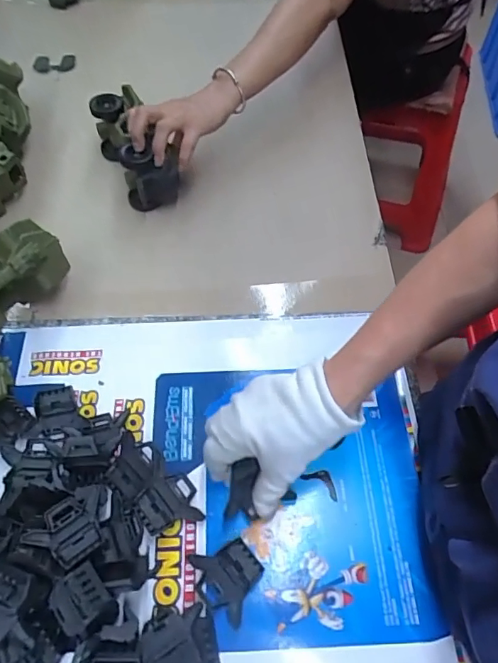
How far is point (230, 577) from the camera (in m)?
0.42
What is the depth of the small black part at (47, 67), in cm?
82.8
